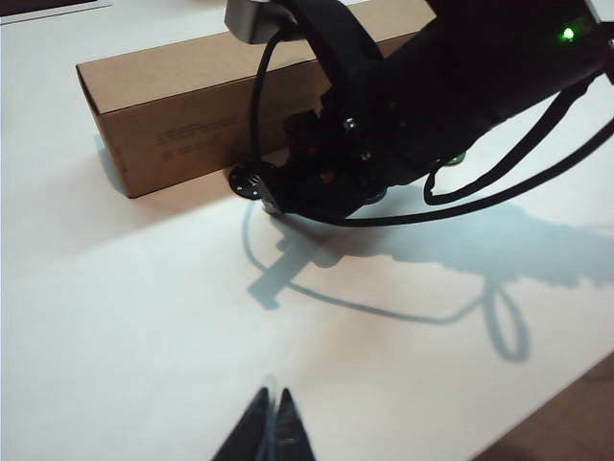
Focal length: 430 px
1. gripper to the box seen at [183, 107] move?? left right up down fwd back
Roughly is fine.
Shift 8 cm to the left, 1 cm up and 21 cm forward.
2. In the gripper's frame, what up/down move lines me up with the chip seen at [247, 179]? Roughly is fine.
The gripper's vertical error to the chip seen at [247, 179], expressed in its own frame, is 4 cm down.
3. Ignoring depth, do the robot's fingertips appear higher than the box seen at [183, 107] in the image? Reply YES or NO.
NO.
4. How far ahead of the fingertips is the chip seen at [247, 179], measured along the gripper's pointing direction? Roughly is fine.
Something like 23 cm.
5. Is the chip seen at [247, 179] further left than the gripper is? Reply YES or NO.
YES.
